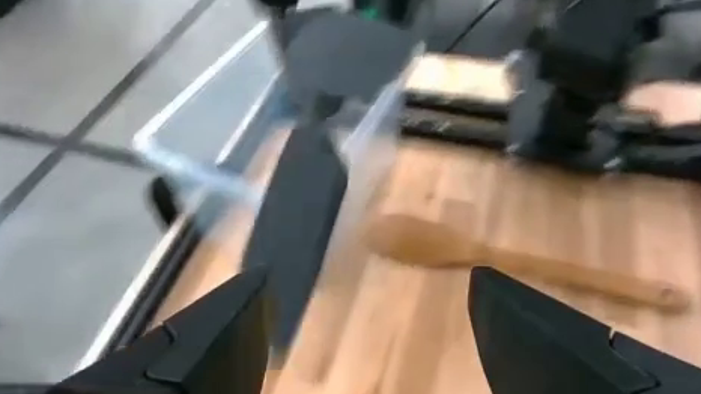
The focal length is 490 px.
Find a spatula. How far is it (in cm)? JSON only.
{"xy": [418, 242], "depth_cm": 51.8}
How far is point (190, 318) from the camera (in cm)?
7.9
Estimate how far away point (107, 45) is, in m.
2.513
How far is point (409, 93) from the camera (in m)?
0.666
